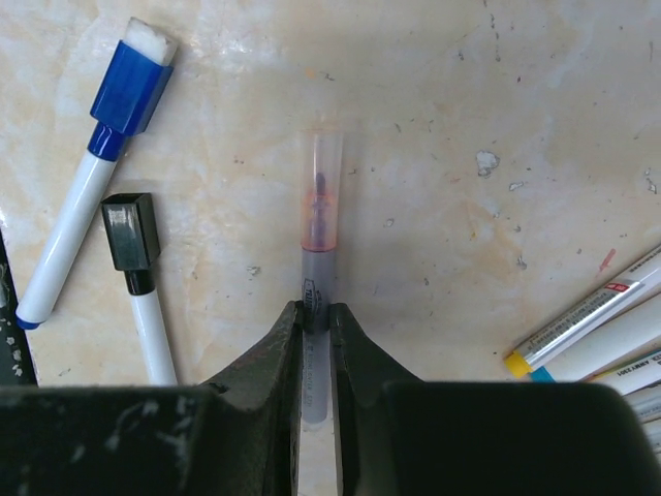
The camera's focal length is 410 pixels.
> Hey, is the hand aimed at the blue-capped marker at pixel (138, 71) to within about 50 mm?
No.
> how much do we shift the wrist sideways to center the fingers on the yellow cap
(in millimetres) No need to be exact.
Right by 79 mm.
